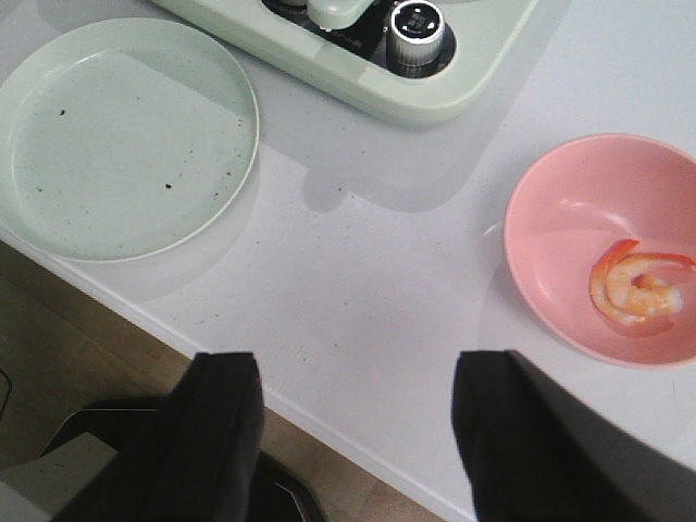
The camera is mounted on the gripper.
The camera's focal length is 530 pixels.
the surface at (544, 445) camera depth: 85 mm.
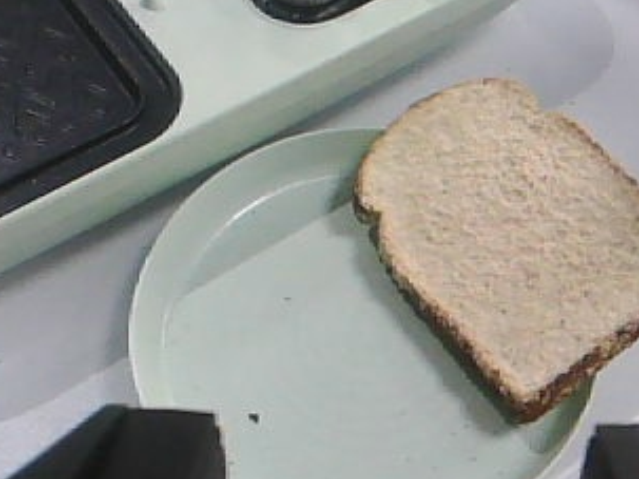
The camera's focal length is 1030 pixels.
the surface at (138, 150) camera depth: 402 mm.
